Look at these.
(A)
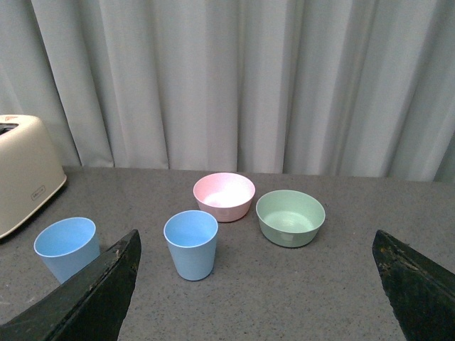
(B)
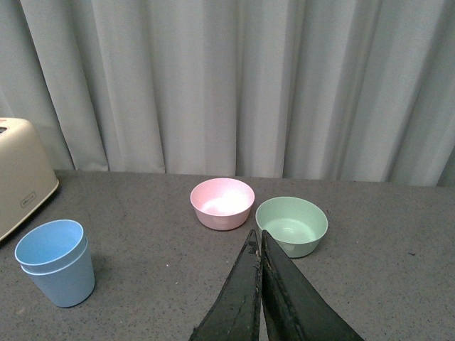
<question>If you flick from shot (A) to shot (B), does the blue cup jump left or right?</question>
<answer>Left.</answer>
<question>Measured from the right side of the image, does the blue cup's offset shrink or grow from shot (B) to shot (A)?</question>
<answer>Shrink.</answer>
